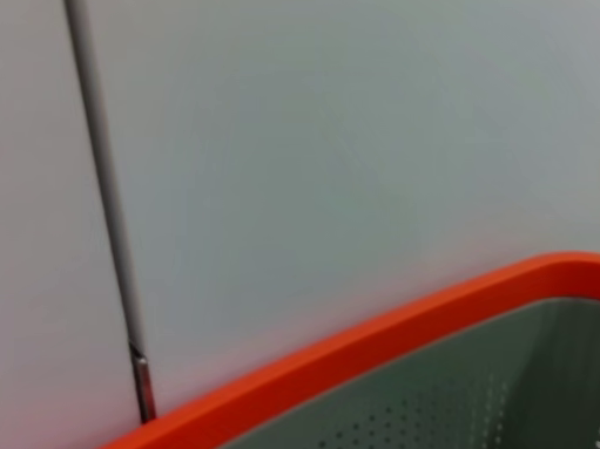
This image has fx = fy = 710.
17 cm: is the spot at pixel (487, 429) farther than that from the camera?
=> yes
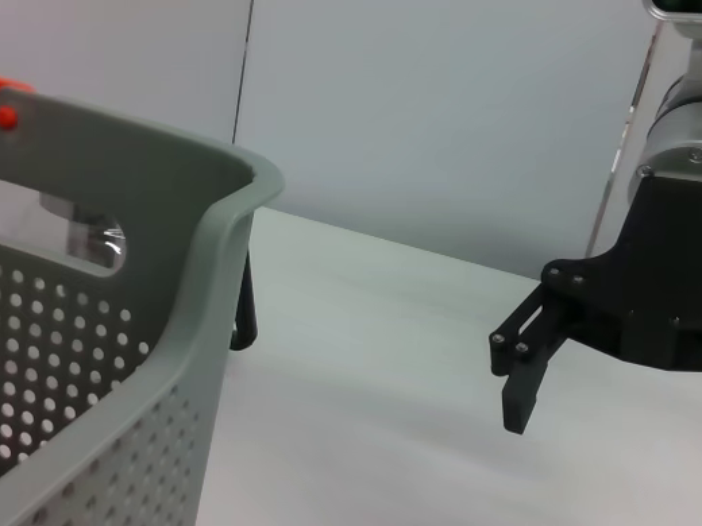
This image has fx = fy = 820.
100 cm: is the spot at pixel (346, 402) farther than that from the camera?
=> no
